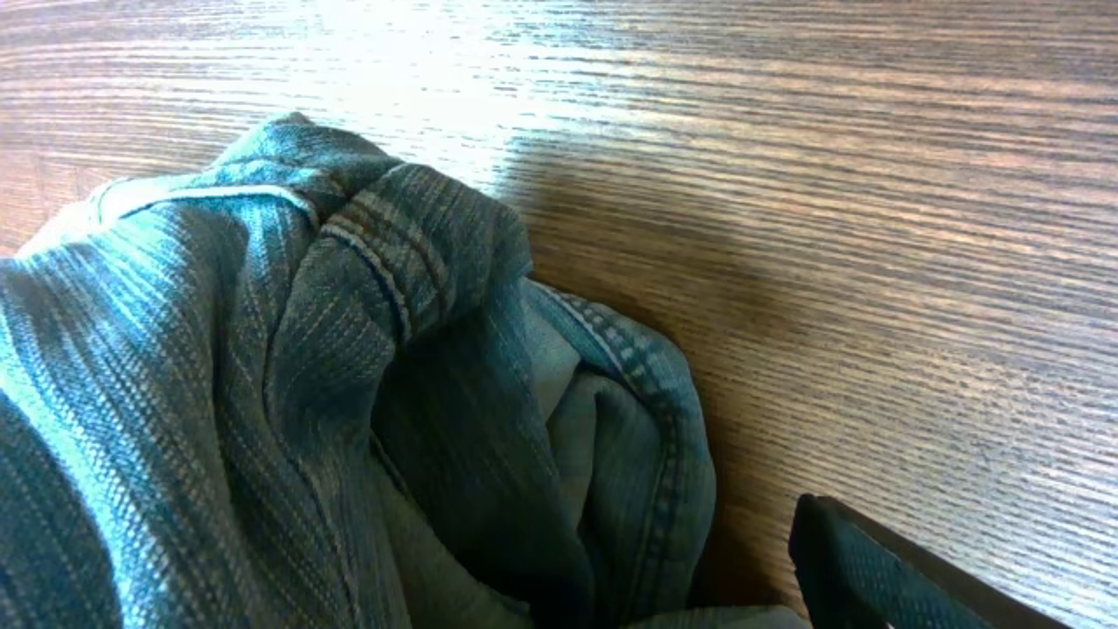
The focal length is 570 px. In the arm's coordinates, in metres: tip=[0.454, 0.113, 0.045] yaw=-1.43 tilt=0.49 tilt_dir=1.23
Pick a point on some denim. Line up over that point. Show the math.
Denim: pixel (343, 434)
Where the gripper would land: (626, 434)
Offset right in the image ~ -0.019 m
Offset up in the image ~ 0.021 m
Image right, in the arm's axes = (cos(yaw), sin(yaw)) = (cos(-1.43), sin(-1.43)) = (0.140, -0.990)
Image up, in the arm's axes = (-sin(yaw), cos(yaw)) = (0.990, 0.140)
Move = offset right * image right + offset up * image up = -0.019 * (0.140, -0.990) + 0.021 * (0.990, 0.140) = (0.018, 0.022) m
Goal = tip + move = (0.454, 0.113) + (0.018, 0.022) = (0.472, 0.135) m
Distance to move = sqrt(0.018**2 + 0.022**2) = 0.028 m
Lined up to begin with (within 0.02 m)? 0.028 >= 0.02, so no
